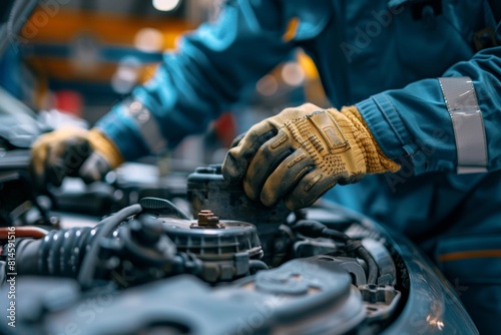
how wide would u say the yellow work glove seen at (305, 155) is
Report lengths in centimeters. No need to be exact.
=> 11 centimeters.
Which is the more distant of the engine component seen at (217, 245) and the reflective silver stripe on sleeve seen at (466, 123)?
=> The reflective silver stripe on sleeve.
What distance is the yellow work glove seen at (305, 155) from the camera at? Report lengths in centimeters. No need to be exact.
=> 81 centimeters.
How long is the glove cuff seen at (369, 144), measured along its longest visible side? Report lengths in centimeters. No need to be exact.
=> 9 centimeters.
